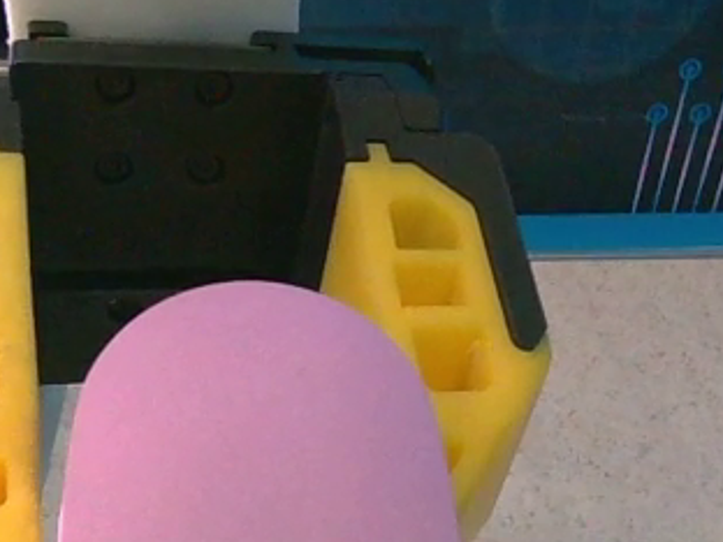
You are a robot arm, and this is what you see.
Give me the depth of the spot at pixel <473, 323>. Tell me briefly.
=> It's roughly 12.7 centimetres from the lens.
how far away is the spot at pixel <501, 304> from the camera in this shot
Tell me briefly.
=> It's about 13.1 centimetres away.
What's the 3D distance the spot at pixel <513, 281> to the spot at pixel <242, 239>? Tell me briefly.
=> Somewhere around 5.3 centimetres.
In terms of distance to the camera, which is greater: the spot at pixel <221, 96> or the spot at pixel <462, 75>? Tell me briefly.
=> The spot at pixel <462, 75> is more distant.
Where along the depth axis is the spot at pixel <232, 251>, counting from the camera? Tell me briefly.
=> Somewhere near 16.4 centimetres.
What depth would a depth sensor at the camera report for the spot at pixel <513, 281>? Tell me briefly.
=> Its depth is about 13.3 centimetres.
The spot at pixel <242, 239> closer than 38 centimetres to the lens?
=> Yes.
